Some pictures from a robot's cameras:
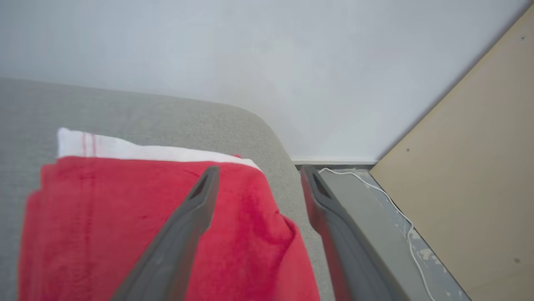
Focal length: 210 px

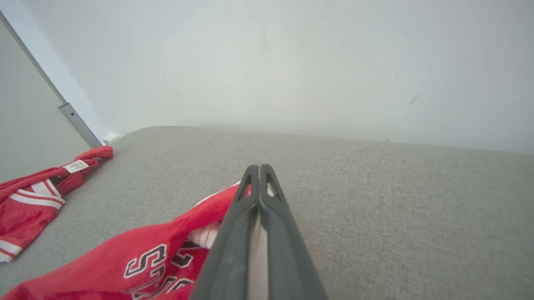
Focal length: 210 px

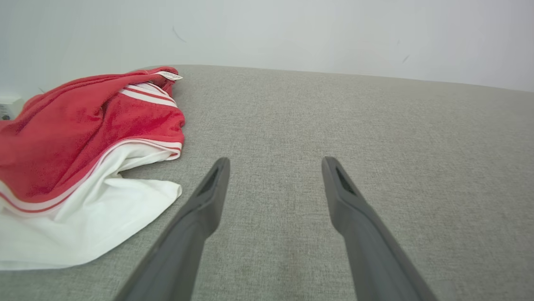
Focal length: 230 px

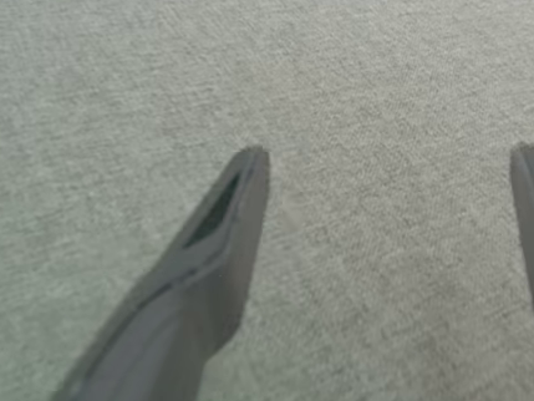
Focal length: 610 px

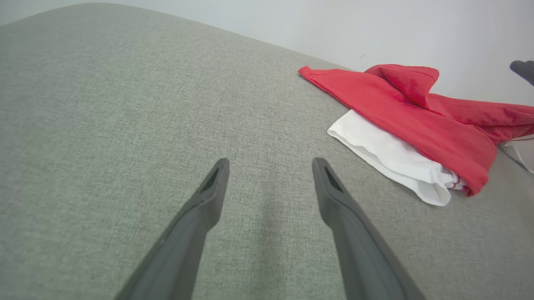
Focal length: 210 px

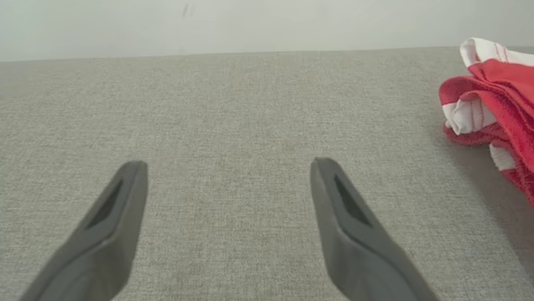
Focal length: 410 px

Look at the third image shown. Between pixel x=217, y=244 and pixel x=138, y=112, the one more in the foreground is pixel x=217, y=244.
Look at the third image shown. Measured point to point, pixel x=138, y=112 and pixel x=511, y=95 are fifty-three centimetres apart.
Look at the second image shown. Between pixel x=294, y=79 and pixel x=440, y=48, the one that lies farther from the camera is pixel x=294, y=79.
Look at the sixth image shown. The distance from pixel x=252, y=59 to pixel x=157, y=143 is sixteen centimetres.
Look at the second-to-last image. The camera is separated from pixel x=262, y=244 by thirteen centimetres.
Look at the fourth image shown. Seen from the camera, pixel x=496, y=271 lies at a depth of thirteen centimetres.
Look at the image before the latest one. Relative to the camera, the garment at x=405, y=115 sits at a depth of twenty-seven centimetres.
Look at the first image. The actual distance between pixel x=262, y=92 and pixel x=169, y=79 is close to twenty-two centimetres.
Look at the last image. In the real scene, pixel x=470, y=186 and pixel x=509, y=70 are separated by seven centimetres, point to point.
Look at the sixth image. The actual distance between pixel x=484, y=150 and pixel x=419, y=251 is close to ten centimetres.
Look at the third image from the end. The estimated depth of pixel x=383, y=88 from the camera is seventeen centimetres.
